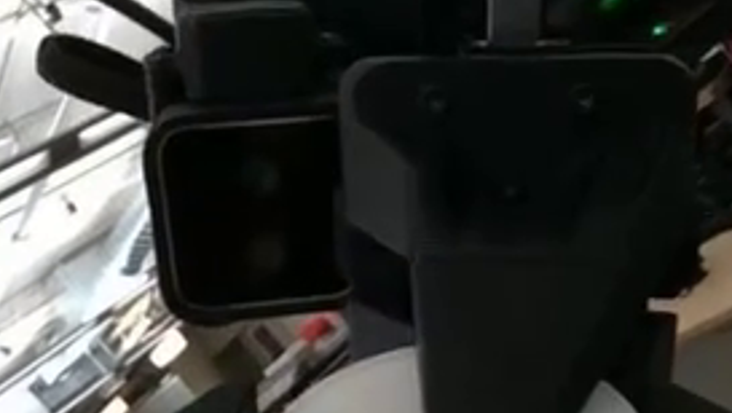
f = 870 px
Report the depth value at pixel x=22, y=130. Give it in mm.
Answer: About 4760 millimetres.
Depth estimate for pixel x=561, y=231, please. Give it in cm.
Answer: About 11.2 centimetres.
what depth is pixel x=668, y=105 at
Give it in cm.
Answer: About 13.3 centimetres.
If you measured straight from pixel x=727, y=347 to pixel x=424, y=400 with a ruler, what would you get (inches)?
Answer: About 164.7 inches.
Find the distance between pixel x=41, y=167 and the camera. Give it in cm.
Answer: About 355.2 centimetres.
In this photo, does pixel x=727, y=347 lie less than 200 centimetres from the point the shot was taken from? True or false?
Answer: False.
